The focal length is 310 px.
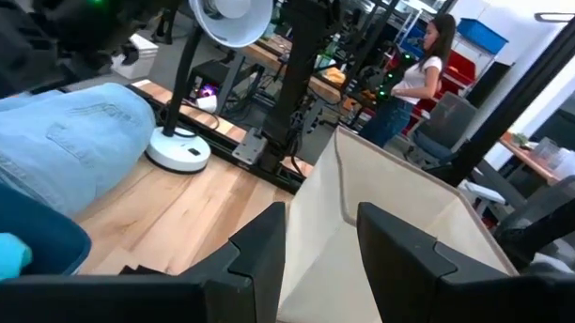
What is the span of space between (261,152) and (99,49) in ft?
1.889

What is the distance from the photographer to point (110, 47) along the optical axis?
10.03 inches

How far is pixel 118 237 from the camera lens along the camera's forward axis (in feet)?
1.459

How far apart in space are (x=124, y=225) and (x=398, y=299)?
0.484 m

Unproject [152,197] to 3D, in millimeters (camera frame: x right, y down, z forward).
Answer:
(-240, 64, 543)

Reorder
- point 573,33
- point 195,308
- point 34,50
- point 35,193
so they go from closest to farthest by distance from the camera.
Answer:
point 195,308, point 34,50, point 35,193, point 573,33

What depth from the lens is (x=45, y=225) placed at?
275 millimetres

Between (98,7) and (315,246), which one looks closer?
(98,7)

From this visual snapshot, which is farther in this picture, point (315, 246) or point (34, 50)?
point (315, 246)

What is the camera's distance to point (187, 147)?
677 millimetres

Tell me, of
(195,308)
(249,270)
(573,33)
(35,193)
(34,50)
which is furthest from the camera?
(573,33)

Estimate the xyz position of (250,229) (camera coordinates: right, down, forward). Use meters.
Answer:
(-0.010, 0.018, 0.081)

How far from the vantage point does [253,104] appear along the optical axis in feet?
11.684

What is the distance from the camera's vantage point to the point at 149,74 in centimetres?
295.2

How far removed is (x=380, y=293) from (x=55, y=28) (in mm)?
292

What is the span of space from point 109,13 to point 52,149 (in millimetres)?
253

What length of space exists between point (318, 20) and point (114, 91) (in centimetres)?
39.8

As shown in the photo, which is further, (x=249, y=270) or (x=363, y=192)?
(x=363, y=192)

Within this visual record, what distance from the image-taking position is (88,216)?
45.0 cm

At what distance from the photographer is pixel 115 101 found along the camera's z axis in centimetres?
55.6

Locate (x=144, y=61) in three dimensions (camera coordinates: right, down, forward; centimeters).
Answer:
(-137.9, -96.4, 294.5)

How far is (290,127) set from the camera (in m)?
0.632

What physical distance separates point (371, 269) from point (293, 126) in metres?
0.556
